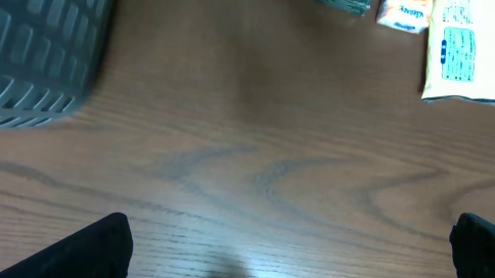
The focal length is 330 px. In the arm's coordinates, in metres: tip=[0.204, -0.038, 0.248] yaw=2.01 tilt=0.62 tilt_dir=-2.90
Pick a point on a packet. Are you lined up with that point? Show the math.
Packet: pixel (481, 21)
Where the gripper would land if lowered vertically: (254, 185)
Error right in the picture ≈ 0.243 m
Error up in the picture ≈ 0.180 m
Picture right, in the arm's axes = (cos(yaw), sin(yaw)) = (cos(2.01), sin(2.01)) = (-0.425, 0.905)
Picture up, in the arm's axes = (-sin(yaw), cos(yaw)) = (-0.905, -0.425)
Move = error right * picture right + error up * picture up = 0.243 * (-0.425, 0.905) + 0.180 * (-0.905, -0.425) = (-0.266, 0.143) m
Goal = tip + move = (0.204, -0.038) + (-0.266, 0.143) = (-0.062, 0.105) m
Distance to move = sqrt((-0.266)^2 + 0.143^2) = 0.302 m
Lined up (within 0.02 m)? 0.302 >= 0.02, so no
